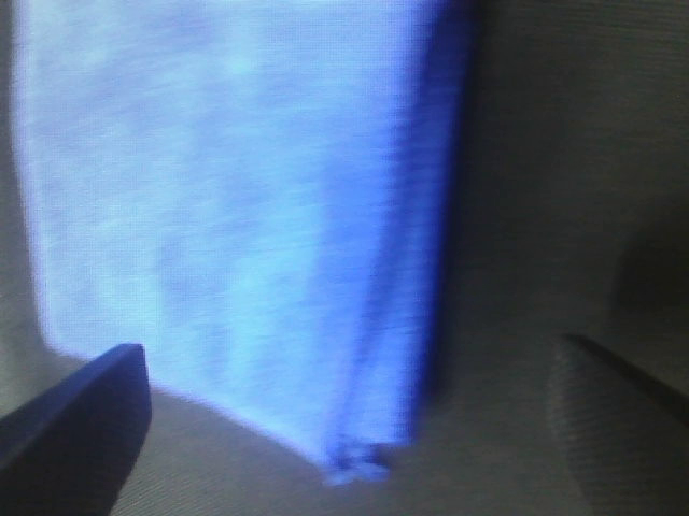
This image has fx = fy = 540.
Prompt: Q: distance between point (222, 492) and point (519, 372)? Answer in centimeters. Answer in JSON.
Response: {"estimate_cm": 12.8}

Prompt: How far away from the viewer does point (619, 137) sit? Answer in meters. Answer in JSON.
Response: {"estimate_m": 0.115}

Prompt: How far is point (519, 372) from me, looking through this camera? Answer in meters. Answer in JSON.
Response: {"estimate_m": 0.136}

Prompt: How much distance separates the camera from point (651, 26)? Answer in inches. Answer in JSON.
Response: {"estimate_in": 4.3}

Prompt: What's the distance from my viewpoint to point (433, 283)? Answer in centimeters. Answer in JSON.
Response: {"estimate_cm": 14.0}

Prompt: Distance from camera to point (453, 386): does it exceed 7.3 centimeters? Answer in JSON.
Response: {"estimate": true}

